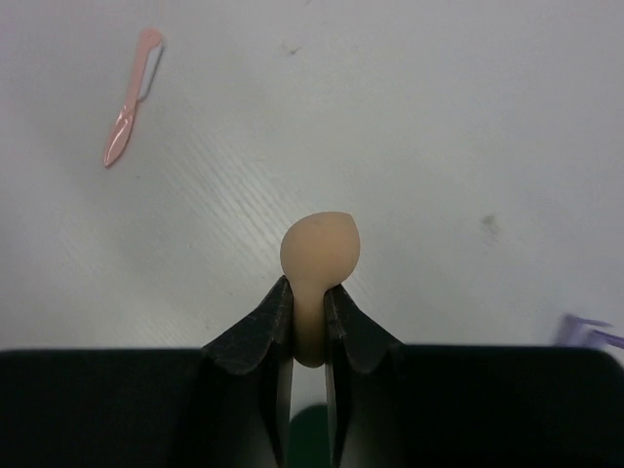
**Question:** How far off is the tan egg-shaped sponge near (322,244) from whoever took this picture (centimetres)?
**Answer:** 13.6

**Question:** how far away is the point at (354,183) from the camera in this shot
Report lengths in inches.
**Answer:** 10.7

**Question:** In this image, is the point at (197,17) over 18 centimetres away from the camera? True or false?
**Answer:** true

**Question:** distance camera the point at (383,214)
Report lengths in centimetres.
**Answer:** 27.0

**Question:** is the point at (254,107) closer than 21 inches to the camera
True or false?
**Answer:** true

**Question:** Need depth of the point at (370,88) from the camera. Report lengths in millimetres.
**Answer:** 284

